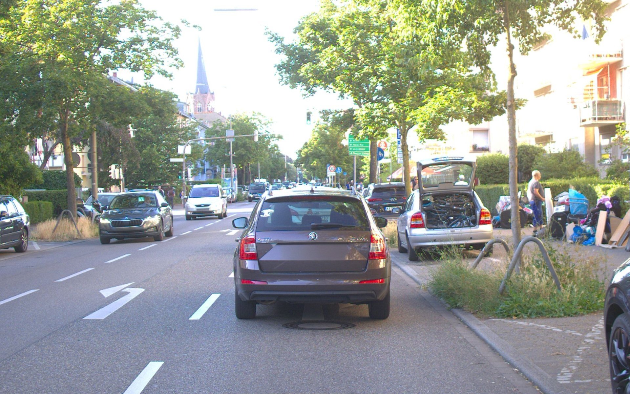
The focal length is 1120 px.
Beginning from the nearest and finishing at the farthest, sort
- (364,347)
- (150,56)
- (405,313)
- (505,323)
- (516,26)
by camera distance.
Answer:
(364,347), (505,323), (405,313), (516,26), (150,56)

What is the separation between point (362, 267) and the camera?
37.6ft

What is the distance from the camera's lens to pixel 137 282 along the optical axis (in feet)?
58.4

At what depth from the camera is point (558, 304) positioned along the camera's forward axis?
510 inches

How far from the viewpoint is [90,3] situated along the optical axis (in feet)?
111

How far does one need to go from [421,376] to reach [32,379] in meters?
3.10

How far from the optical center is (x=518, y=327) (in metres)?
11.9

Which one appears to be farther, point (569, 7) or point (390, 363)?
point (569, 7)

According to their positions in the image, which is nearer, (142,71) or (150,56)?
(150,56)

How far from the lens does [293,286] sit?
37.4ft

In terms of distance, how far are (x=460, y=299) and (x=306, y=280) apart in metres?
3.23

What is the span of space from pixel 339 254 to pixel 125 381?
3.40m

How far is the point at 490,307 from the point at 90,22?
86.1ft

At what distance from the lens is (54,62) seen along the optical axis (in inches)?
1543

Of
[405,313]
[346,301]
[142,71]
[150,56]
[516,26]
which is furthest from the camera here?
[142,71]

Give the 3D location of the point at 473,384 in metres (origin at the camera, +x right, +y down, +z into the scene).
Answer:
(1.25, 1.48, 8.76)

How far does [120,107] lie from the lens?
128 ft

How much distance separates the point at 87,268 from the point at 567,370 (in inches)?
557

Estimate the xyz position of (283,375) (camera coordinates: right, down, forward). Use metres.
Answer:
(-0.23, 1.46, 9.04)

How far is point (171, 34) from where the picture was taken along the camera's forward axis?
35411 millimetres

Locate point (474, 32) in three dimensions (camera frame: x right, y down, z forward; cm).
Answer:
(229, -225, 1595)

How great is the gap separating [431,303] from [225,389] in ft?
22.1
